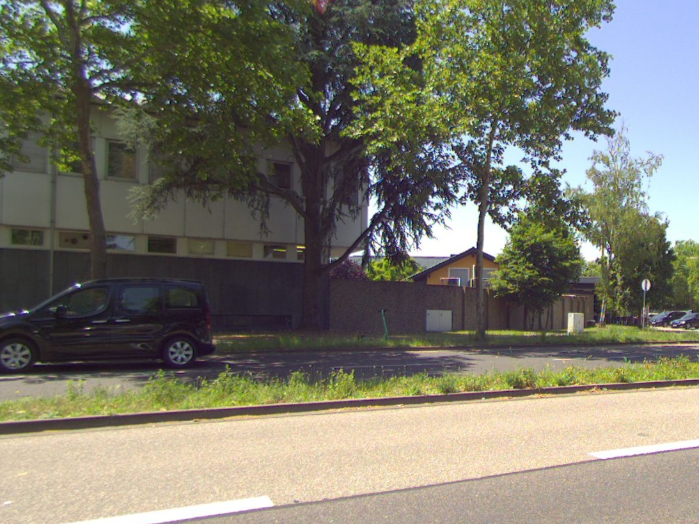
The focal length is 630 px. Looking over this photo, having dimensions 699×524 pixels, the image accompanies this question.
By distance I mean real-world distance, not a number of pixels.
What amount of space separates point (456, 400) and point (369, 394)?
1220 millimetres

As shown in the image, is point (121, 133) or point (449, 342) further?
point (121, 133)

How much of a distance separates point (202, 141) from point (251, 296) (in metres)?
12.2

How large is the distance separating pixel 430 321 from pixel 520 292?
17.6 feet

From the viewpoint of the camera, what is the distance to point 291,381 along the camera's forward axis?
933 cm

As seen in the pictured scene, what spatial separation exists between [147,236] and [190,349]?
54.0 ft

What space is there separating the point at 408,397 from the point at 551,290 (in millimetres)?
28550

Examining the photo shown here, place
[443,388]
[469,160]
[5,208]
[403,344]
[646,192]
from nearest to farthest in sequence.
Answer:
[443,388], [403,344], [469,160], [5,208], [646,192]

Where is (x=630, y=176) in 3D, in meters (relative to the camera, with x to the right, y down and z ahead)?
(19.04, -5.71, 40.60)

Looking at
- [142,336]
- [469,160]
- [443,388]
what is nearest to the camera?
[443,388]

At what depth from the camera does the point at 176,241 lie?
27.3 m

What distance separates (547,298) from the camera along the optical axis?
109 feet

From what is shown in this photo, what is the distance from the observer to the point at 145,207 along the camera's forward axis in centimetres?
2307

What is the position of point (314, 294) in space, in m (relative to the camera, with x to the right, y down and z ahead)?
(-1.34, 1.26, 26.07)

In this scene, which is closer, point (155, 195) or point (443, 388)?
point (443, 388)

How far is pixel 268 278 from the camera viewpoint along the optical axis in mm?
28480

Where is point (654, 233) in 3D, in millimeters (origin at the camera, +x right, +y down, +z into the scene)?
(19917, -1864, 38826)

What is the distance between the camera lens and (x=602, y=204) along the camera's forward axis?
134ft

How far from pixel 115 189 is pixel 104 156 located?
3.40 metres

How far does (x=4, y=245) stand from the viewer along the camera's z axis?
2530cm

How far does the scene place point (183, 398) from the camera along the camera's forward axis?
8136mm

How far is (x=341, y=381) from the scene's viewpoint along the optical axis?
9182mm

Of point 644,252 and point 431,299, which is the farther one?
point 644,252
